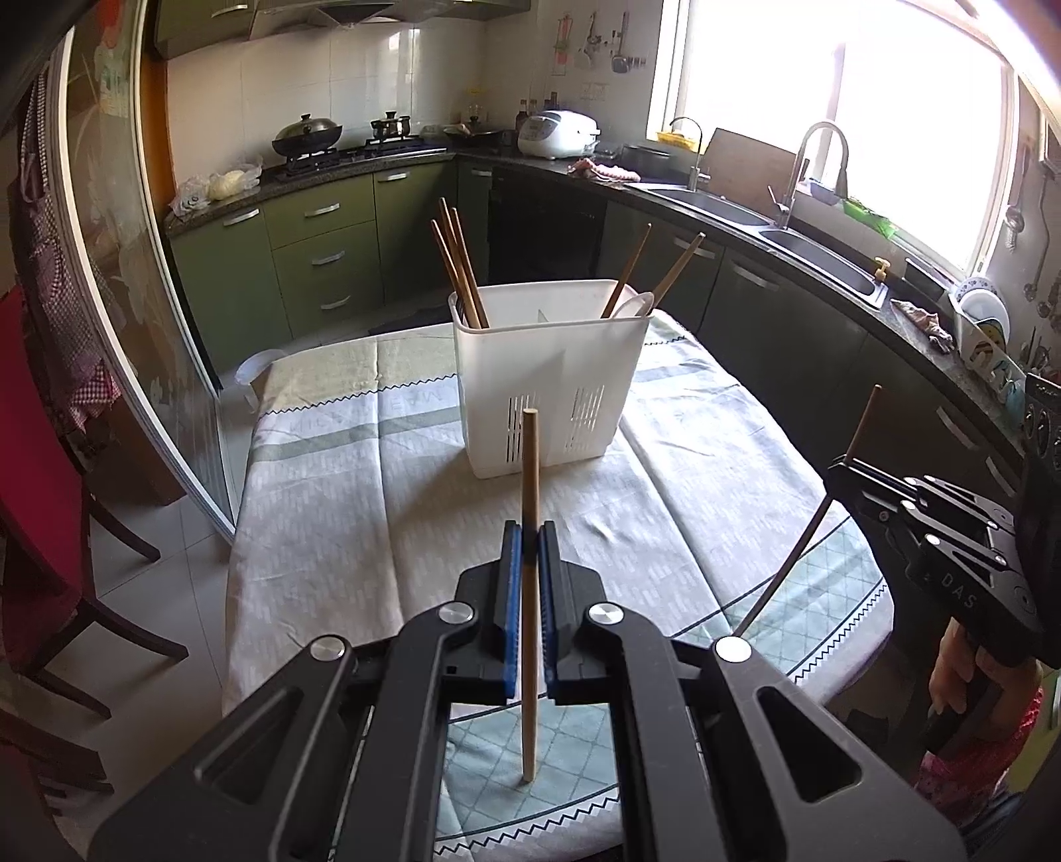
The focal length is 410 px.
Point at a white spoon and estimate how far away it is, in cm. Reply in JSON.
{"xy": [648, 301], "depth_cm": 28.0}
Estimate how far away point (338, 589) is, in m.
0.280
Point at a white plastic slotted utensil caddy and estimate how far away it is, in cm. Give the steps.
Pixel: (551, 378)
Opposite edges: (458, 385), (637, 366)
Span in pixels = sqrt((637 - 458)^2 + (385 - 366)^2) = 180 px
Real span: about 14.0 cm
Distance from the camera = focal length * real span / span in pixels = 410 * 14.0 / 180 = 31.9 cm
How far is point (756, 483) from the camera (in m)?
0.383
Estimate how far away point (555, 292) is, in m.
0.313
